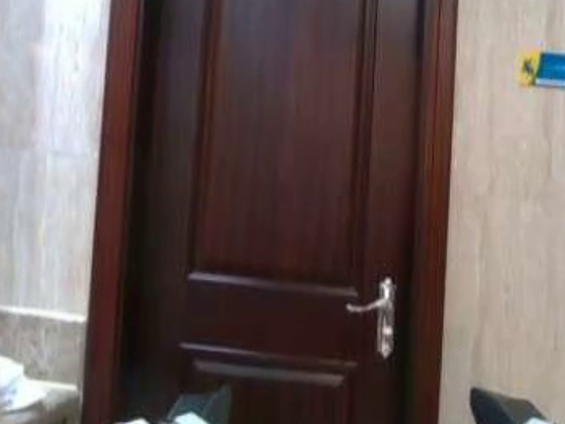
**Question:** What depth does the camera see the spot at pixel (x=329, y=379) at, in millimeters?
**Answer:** Roughly 1249 millimeters

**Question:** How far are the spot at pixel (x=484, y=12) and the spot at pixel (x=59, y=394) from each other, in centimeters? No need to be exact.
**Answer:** Roughly 115 centimeters

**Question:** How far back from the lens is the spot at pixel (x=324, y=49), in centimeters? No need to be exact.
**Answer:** Roughly 133 centimeters

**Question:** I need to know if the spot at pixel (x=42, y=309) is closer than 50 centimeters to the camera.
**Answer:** No

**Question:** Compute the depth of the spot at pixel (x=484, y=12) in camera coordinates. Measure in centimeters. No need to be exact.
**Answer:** Roughly 121 centimeters

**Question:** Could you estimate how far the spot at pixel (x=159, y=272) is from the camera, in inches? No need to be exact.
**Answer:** Roughly 52 inches

